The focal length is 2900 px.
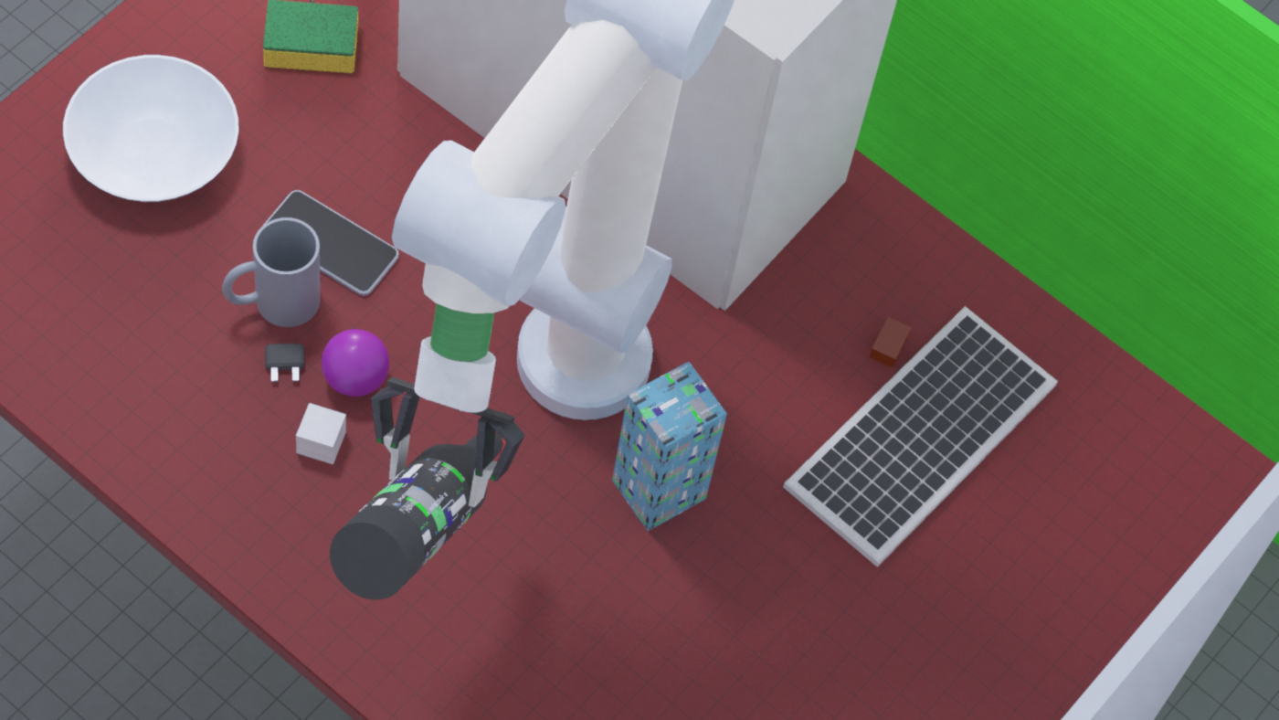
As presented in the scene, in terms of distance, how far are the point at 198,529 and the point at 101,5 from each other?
4.575ft

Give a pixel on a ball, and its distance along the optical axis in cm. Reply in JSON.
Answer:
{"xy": [355, 363], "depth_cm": 299.1}

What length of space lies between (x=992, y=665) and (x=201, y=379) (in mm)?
874

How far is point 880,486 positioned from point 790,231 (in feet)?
1.028

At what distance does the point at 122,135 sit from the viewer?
3.170 m

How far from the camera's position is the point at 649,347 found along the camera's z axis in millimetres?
3066

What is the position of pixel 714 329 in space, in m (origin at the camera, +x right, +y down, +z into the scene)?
(0.081, -0.033, 3.124)

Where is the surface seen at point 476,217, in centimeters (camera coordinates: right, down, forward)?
(-14.4, -12.5, 255.3)

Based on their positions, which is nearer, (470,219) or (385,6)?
(470,219)

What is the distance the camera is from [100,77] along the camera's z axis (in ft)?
10.349

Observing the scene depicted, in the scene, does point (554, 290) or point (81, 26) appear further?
point (81, 26)

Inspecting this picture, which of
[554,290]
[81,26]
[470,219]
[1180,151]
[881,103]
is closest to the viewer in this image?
[470,219]

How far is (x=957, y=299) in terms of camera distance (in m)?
3.169

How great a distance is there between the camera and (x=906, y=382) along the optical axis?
309.4 centimetres

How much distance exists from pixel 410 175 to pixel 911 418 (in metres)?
0.610

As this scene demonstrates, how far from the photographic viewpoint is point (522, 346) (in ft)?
10.016

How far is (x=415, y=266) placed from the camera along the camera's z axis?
3.128m

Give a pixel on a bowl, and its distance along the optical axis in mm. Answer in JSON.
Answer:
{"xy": [151, 128], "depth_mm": 3177}

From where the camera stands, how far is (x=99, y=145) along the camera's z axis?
10.345ft
